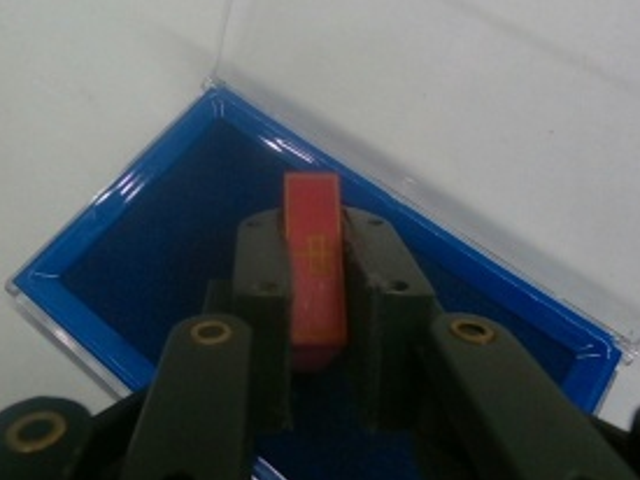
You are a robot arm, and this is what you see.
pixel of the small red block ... [315, 259]
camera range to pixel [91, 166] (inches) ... 6.2
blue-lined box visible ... 1
